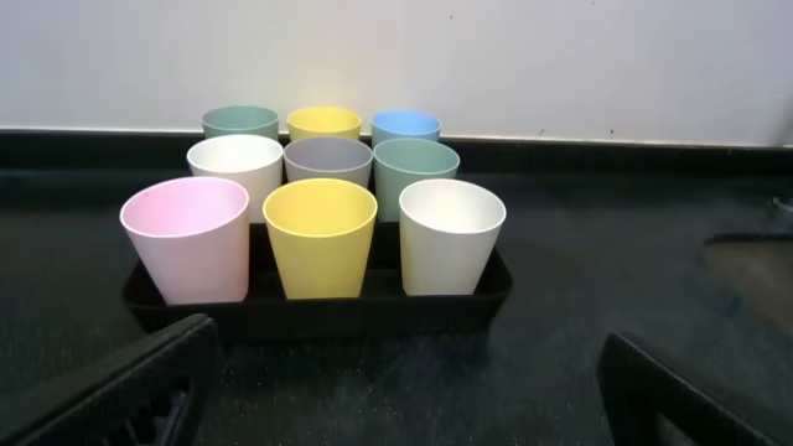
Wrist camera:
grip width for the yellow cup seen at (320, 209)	0.062 metres
